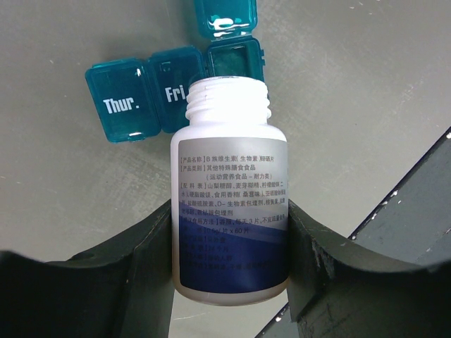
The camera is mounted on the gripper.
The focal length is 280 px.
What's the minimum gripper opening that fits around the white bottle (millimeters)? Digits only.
46

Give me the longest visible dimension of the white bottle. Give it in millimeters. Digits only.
84

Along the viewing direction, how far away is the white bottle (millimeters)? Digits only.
98

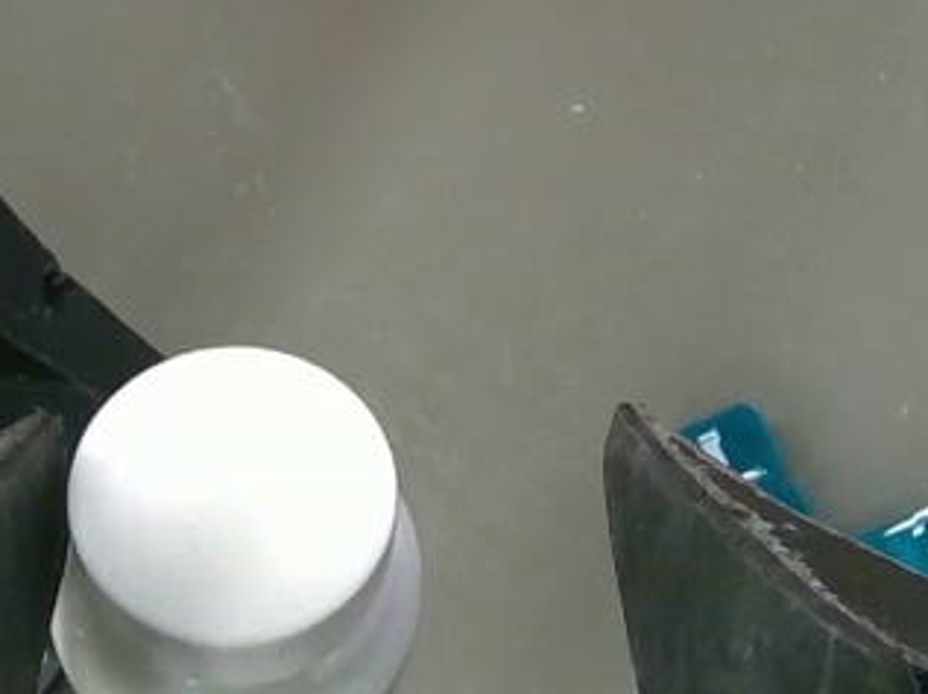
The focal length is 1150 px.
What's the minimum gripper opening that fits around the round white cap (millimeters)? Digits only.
38

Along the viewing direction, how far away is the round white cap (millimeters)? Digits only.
134

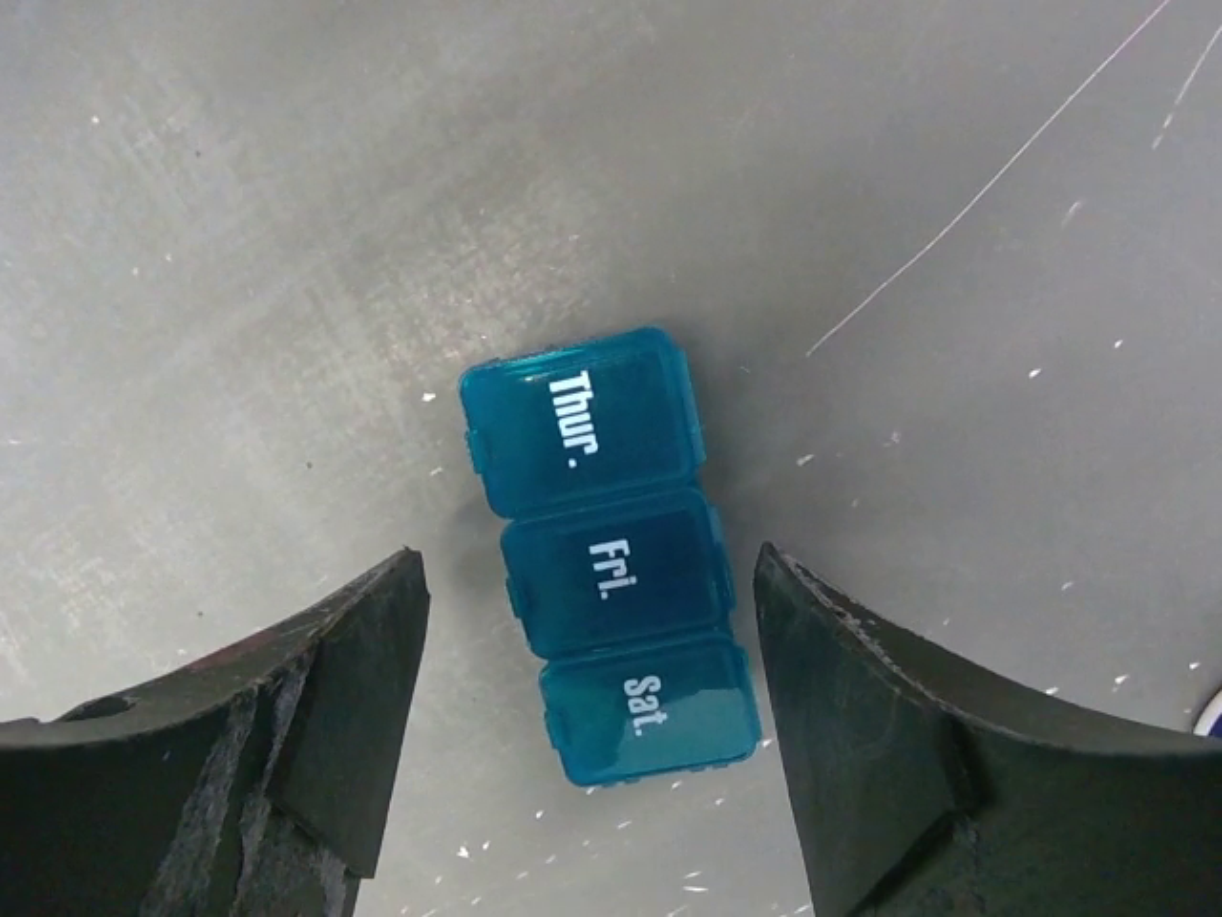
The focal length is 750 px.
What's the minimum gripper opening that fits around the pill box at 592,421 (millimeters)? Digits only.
28

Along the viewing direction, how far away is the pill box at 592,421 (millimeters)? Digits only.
130

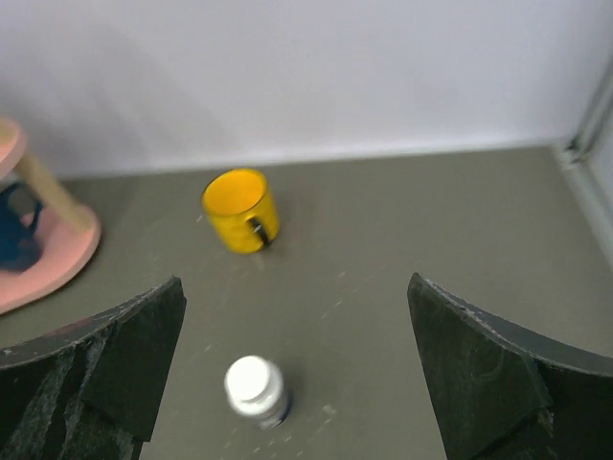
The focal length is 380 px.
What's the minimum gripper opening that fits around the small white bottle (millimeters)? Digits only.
51

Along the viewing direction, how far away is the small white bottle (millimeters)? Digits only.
325

